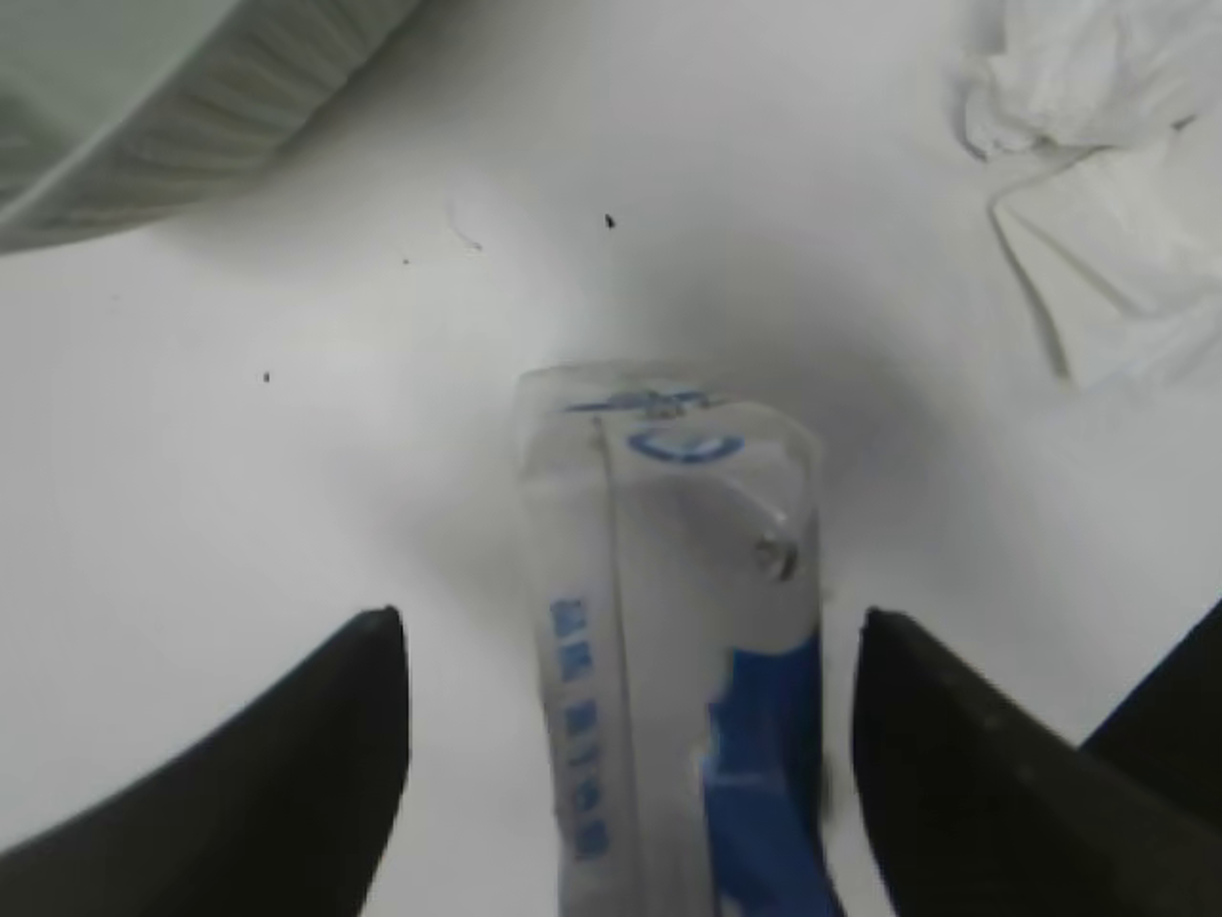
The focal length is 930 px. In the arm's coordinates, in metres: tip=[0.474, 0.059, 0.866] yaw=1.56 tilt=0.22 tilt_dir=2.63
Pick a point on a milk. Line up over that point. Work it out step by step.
Milk: at (669, 631)
Where the gripper would land: (633, 684)
Gap right in the image ≈ 0.003 m
Gap up in the image ≈ 0.011 m
Image right, in the arm's axes = (cos(yaw), sin(yaw)) = (cos(1.56), sin(1.56)) = (0.011, 1.000)
Image up, in the arm's axes = (-sin(yaw), cos(yaw)) = (-1.000, 0.011)
Move = gap right * image right + gap up * image up = 0.003 * (0.011, 1.000) + 0.011 * (-1.000, 0.011) = (-0.011, 0.003) m
New position = tip + move = (0.474, 0.059) + (-0.011, 0.003) = (0.463, 0.062) m
Length of the move = sqrt((-0.011)^2 + 0.003^2) = 0.011 m
Lined up before the move (within 0.02 m)? 0.011 < 0.02, so yes
